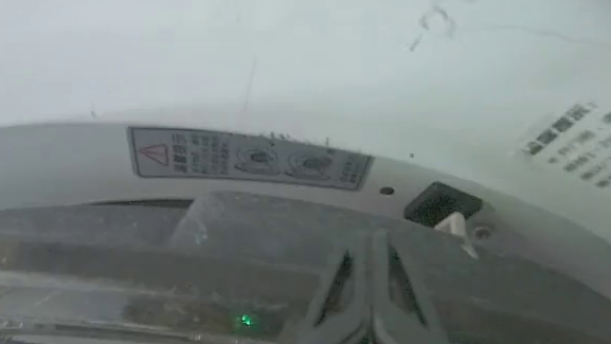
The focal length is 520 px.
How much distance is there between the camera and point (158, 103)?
4.99 inches

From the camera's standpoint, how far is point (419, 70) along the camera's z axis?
0.359 feet

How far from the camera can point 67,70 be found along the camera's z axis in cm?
12.2

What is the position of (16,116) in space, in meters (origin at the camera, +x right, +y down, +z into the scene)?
(-0.070, -0.013, 0.134)

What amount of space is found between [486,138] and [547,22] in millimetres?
33

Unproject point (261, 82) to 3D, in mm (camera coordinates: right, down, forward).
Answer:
(-10, -20, 118)

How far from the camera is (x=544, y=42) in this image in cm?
10.0

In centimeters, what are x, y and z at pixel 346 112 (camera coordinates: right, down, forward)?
(1.0, -1.4, 12.2)

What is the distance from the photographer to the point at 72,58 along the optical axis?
0.119m

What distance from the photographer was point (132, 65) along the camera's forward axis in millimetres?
118

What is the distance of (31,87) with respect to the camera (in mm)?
127

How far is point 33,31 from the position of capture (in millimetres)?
114

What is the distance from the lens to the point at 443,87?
112 mm
